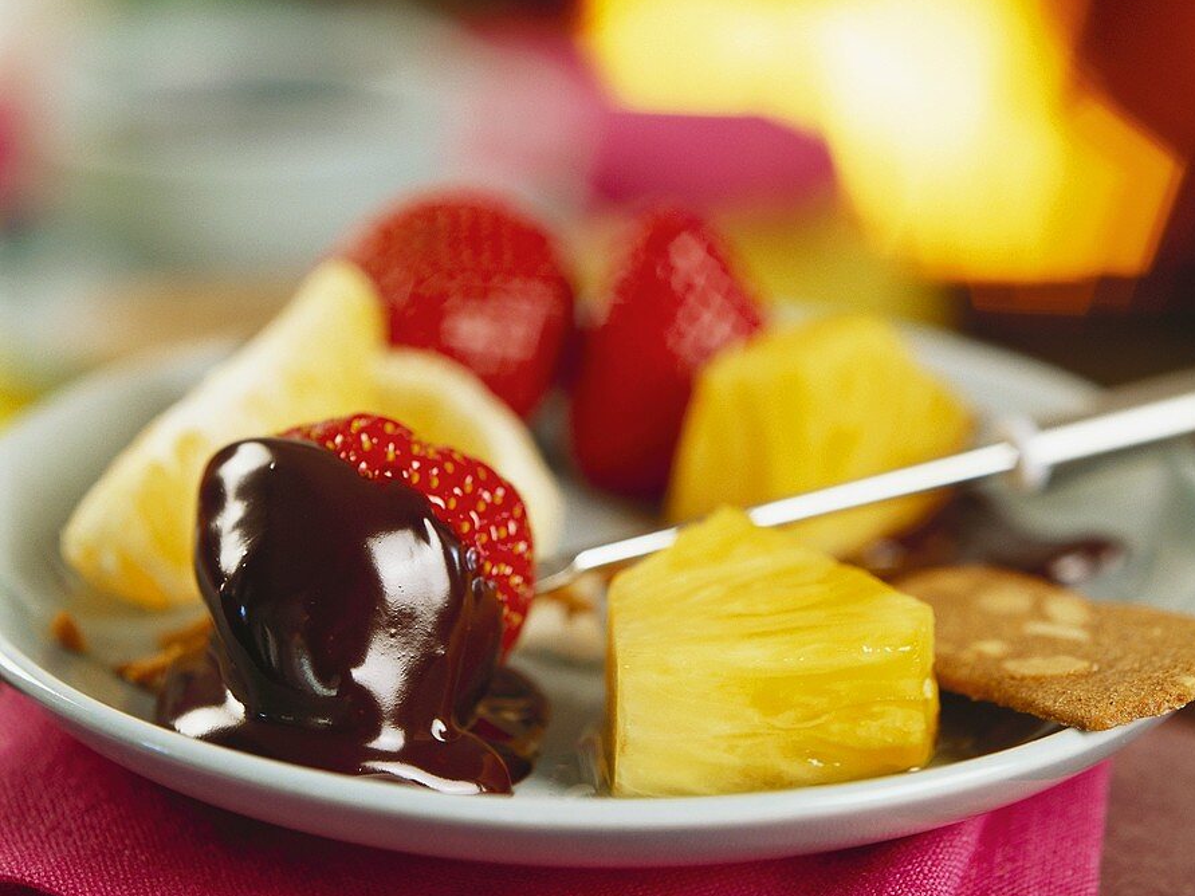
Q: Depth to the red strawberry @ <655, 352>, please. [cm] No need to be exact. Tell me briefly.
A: Estimated at 38 cm.
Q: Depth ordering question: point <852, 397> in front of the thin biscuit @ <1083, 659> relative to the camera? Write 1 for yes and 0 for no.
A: 0
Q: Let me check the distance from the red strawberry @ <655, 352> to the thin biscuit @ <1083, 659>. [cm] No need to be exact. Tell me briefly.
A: Best guess: 10 cm.
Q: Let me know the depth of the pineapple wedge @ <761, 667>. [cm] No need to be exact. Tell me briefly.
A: I'd estimate 29 cm.
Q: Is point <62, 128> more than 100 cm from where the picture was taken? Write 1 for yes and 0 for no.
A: 0
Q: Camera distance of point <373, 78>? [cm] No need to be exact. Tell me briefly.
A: I'd estimate 55 cm.
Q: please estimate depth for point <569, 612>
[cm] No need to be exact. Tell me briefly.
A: The depth is 34 cm.
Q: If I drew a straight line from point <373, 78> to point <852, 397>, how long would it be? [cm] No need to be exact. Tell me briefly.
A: Approximately 22 cm.
